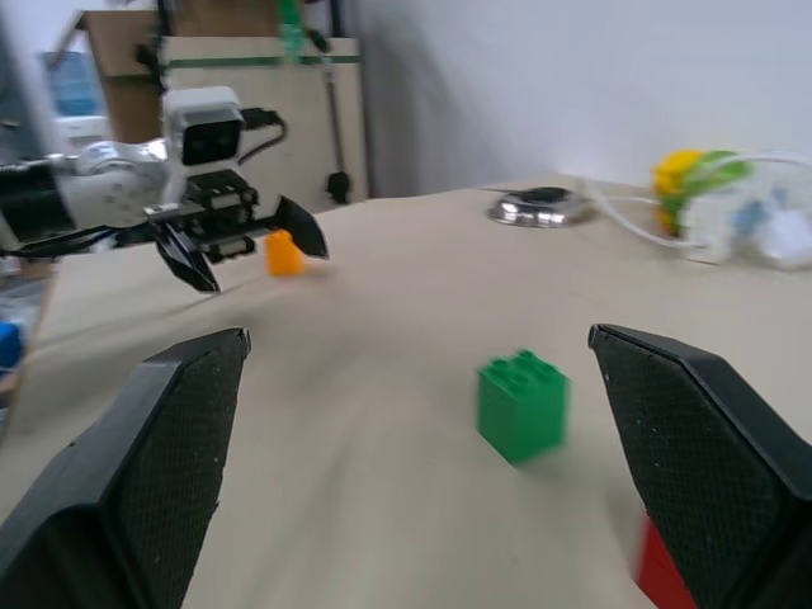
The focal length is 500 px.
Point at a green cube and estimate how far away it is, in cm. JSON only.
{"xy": [523, 390], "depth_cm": 23.1}
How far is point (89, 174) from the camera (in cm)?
35.7
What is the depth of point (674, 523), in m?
0.07
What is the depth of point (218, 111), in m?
0.33
